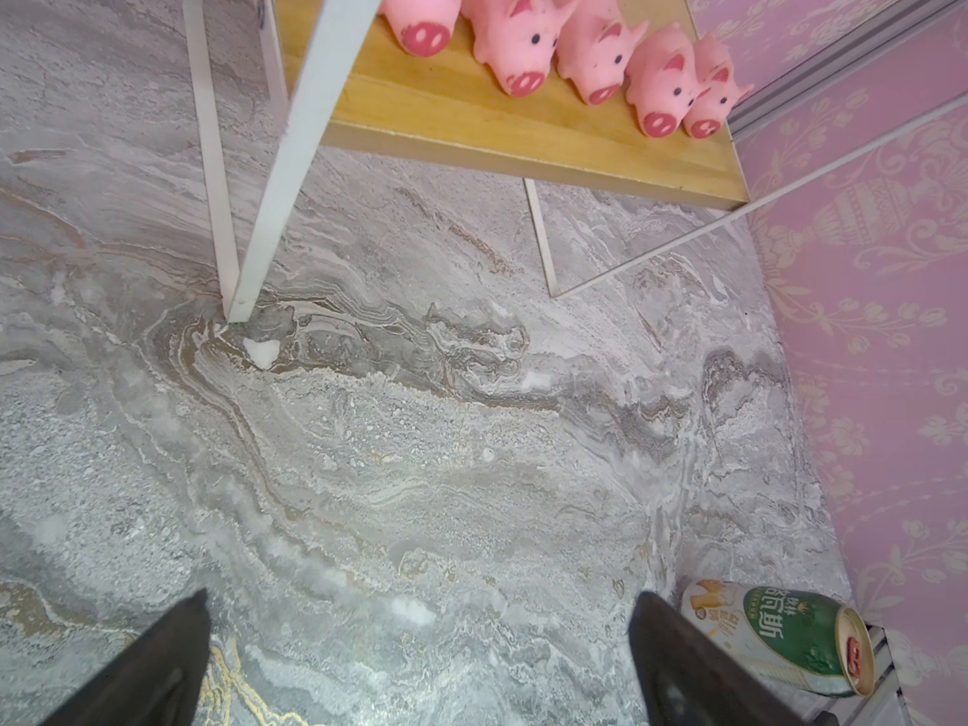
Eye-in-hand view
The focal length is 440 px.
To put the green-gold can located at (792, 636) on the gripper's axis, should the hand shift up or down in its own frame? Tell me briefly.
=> It's down.
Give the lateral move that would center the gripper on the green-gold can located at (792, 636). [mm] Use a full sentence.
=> Seen from the wrist camera, the green-gold can located at (792, 636) is offset from the fingertips by 278 mm right.
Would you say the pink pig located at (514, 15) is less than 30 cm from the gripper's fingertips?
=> yes
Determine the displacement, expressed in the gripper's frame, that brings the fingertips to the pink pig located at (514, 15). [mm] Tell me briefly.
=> It's 33 mm right, 121 mm up and 126 mm forward.
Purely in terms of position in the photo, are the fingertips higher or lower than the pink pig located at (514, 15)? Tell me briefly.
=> In the photo, the fingertips appear lower than the pink pig located at (514, 15).
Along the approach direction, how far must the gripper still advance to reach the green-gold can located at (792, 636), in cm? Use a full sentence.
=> The forward distance from the fingertips along the gripper's pointing direction to the green-gold can located at (792, 636) is 14.4 cm.
